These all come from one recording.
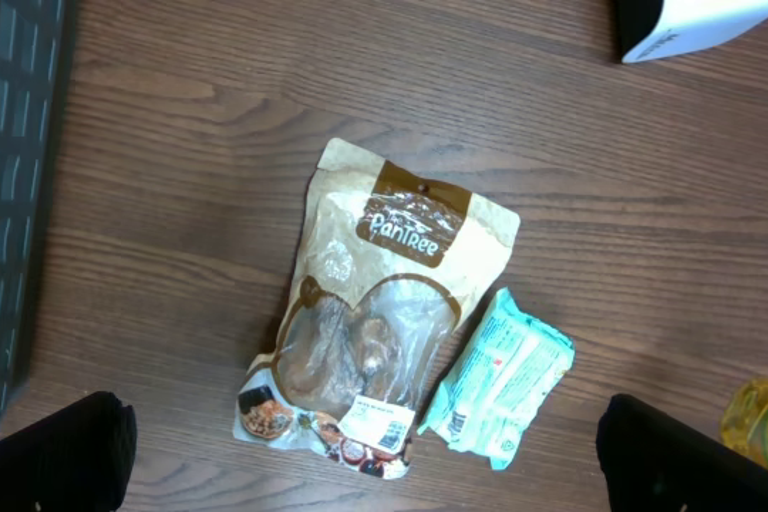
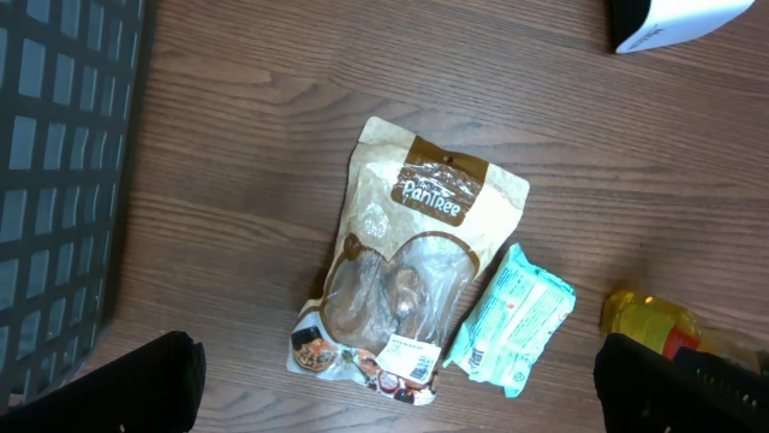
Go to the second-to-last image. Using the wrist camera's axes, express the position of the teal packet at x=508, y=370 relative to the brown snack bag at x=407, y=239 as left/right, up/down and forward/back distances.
Right: 7.5cm / down: 9.6cm / forward: 0.2cm
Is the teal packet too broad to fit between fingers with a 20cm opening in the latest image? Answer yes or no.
No
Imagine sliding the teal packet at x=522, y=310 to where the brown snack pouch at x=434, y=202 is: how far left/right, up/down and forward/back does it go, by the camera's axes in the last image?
Left: 7.7cm / up: 9.4cm / back: 0.1cm
